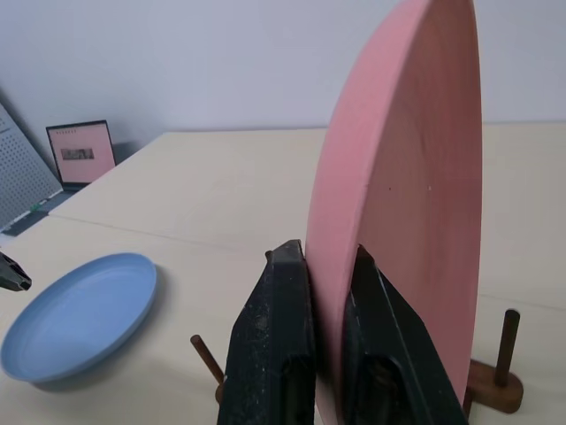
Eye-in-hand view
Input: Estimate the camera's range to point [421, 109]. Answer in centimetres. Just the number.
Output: 15.2
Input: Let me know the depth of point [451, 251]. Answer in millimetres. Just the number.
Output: 193
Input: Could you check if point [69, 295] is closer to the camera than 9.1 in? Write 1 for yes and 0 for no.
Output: 0
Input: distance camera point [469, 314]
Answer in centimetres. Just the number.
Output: 19.9
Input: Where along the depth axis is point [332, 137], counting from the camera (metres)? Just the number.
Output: 0.076
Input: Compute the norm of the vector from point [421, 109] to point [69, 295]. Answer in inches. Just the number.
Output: 19.6
